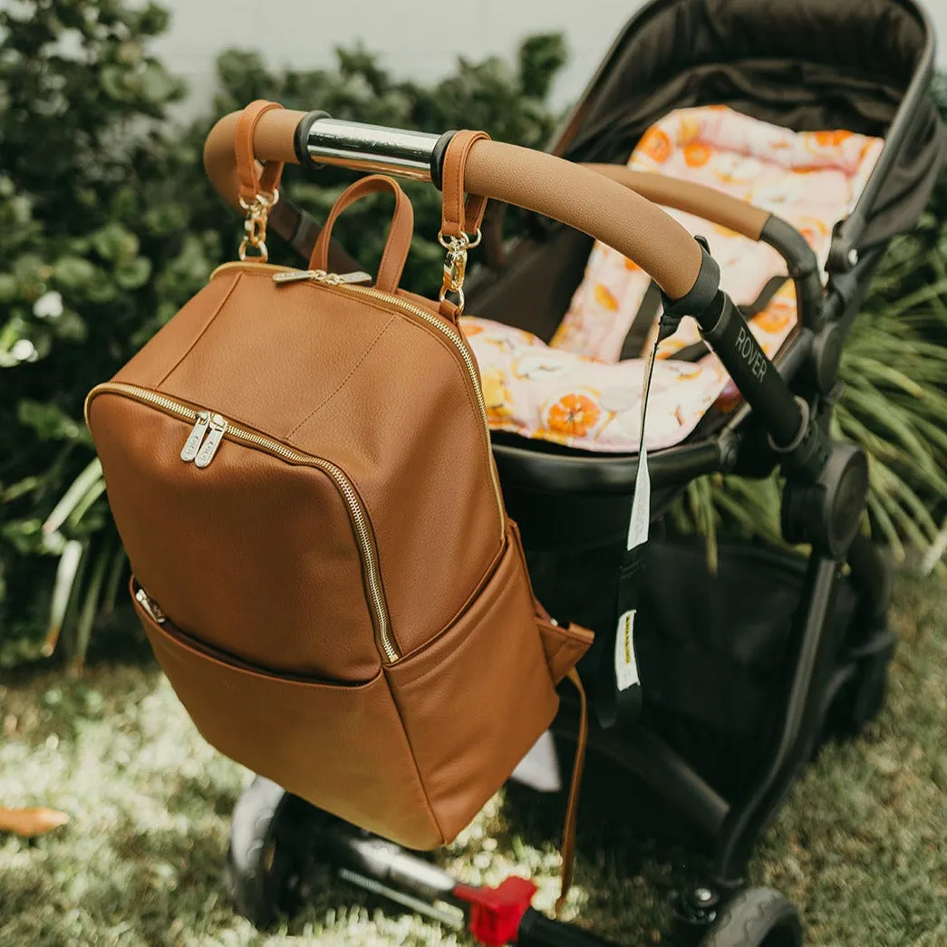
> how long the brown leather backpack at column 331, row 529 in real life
approximately 544 mm
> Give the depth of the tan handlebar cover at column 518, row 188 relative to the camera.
approximately 1066 mm
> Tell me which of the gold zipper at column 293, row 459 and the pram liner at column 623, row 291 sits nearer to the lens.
the gold zipper
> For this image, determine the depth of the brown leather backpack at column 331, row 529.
approximately 1054 mm
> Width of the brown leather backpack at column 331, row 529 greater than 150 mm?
yes
